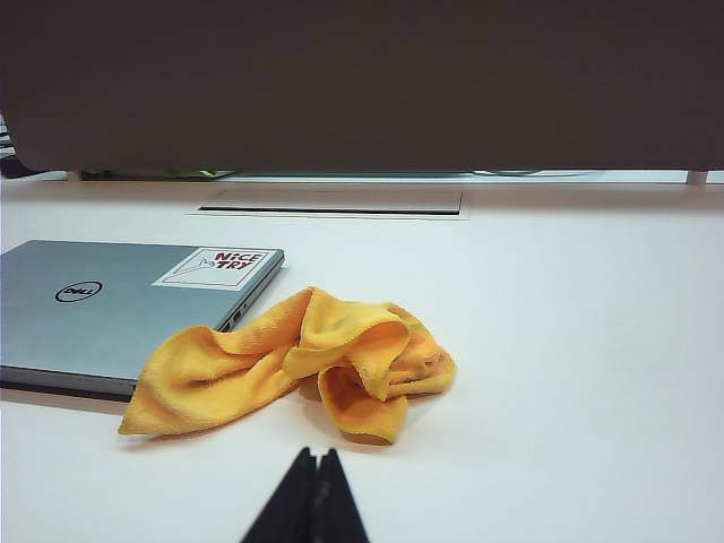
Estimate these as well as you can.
What depth would a depth sensor at the camera report for point 177,217 (m)? Seen from the camera, point 177,217 lies at a depth of 0.717 meters.
How far is point 32,145 from me, looking through this camera (m)? Along the camera's viewing axis, point 32,145 is 0.907 meters out.
What's the camera's distance to point 72,132 (m)? The estimated depth of point 72,132 from the camera is 0.874 meters.
Estimate the camera's range to point 68,393. [m] The scene depth at point 68,393 is 0.380 meters.
